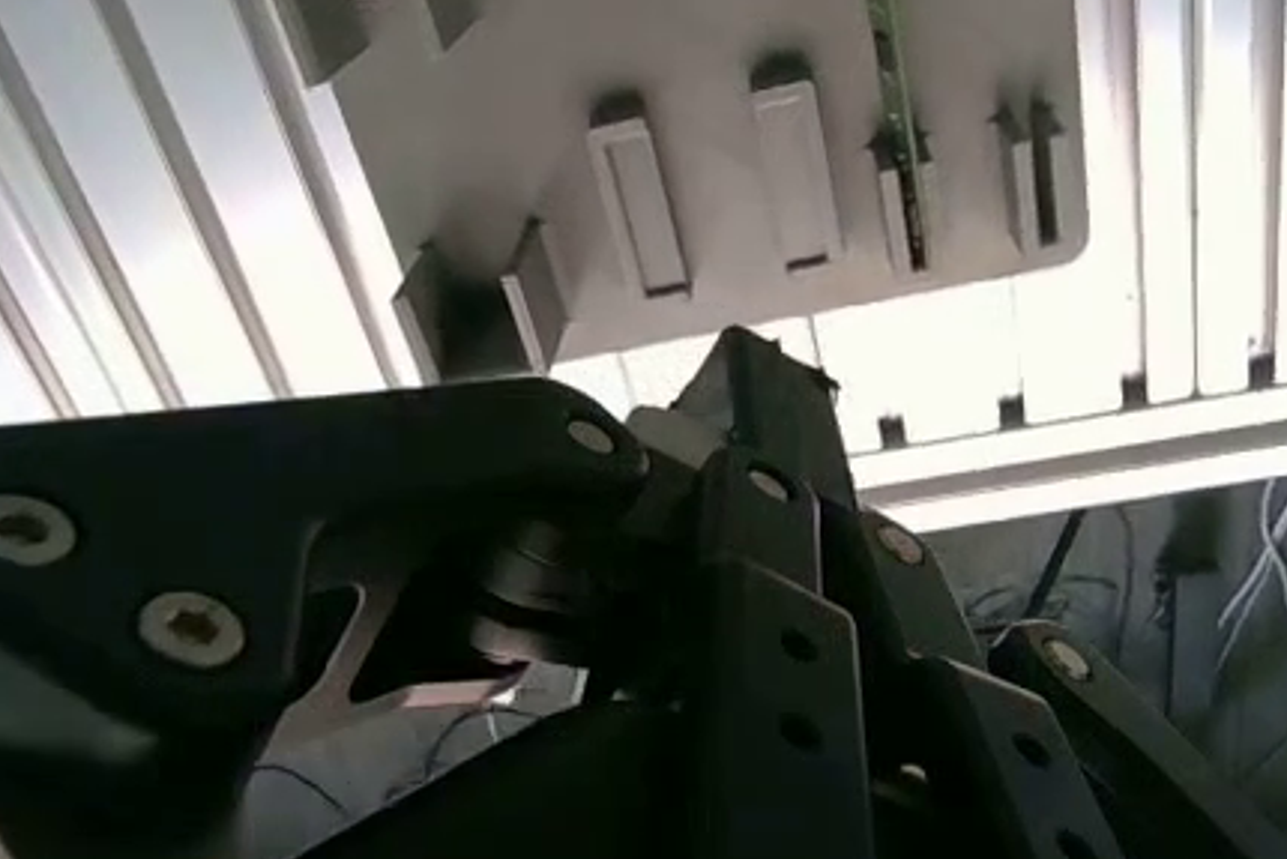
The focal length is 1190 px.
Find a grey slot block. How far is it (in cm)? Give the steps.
Position in the image: (621, 145)
Opposite edges: (612, 112), (660, 295)
Span in the image = √((660 − 612)² + (295 − 112)²) = 189 px
True span ≈ 5.6 cm
Distance = focal length × true span / span in the image = 1190 × 5.6 / 189 = 35.3 cm
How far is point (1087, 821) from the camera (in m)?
0.091
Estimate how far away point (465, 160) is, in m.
0.350
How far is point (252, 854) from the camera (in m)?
0.074
